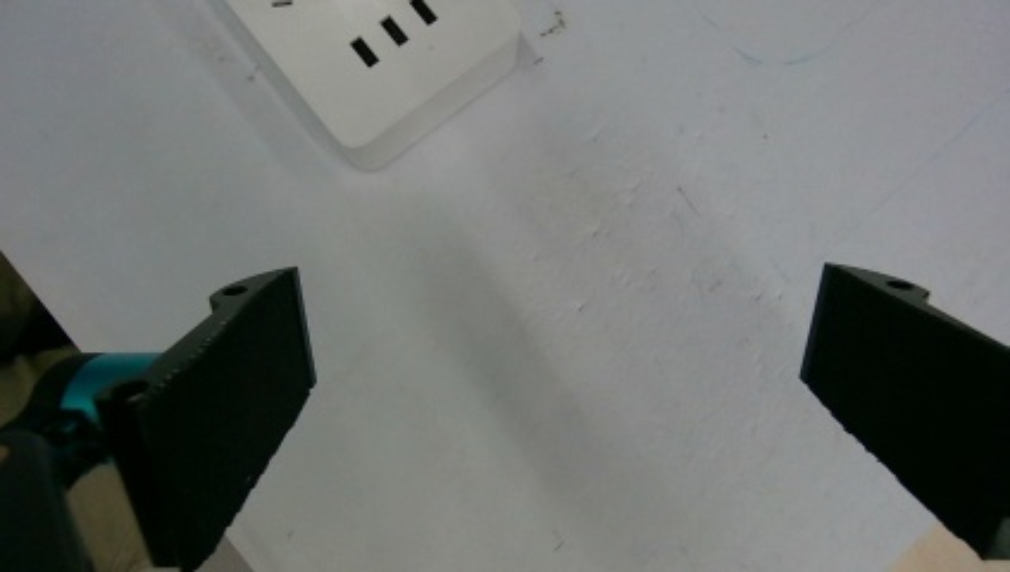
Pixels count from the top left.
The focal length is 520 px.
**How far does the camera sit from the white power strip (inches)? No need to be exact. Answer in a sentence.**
The photo places the white power strip at a depth of 8 in.

